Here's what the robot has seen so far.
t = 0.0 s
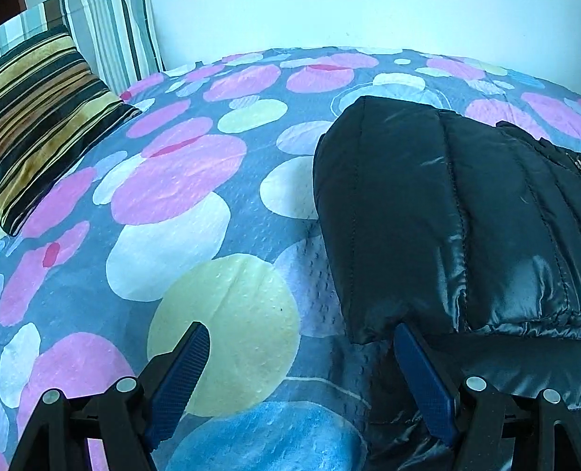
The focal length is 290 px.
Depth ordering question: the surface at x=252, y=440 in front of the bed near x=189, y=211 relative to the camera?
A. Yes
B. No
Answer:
A. Yes
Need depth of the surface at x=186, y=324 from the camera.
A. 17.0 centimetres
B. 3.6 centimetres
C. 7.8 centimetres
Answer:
A. 17.0 centimetres
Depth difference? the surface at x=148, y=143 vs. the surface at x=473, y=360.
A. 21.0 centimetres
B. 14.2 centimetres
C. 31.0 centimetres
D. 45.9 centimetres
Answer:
C. 31.0 centimetres
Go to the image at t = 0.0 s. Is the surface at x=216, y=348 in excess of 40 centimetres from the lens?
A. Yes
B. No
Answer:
B. No
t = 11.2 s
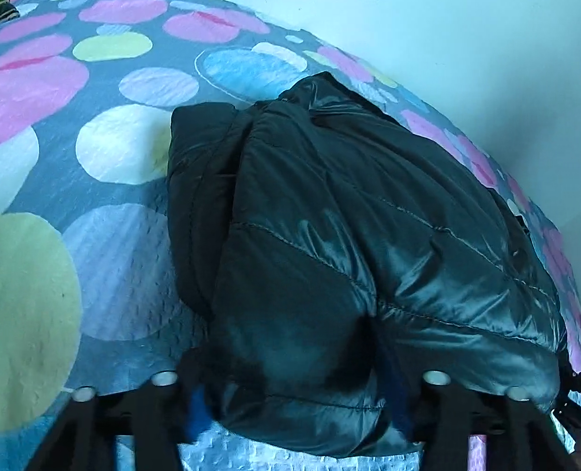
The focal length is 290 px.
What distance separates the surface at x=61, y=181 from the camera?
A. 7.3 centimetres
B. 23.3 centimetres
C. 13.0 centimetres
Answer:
C. 13.0 centimetres
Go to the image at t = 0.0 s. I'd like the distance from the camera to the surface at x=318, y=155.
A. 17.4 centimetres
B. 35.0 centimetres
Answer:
A. 17.4 centimetres
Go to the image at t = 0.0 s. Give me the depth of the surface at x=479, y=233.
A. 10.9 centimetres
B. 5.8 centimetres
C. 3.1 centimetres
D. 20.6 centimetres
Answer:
A. 10.9 centimetres
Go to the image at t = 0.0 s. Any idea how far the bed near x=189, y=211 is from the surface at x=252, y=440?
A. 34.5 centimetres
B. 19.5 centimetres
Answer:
B. 19.5 centimetres
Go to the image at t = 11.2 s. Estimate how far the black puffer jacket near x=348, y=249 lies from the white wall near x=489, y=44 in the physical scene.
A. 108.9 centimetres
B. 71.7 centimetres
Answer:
B. 71.7 centimetres
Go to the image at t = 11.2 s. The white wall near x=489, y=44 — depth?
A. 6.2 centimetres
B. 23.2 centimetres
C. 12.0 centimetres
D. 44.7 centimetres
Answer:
D. 44.7 centimetres
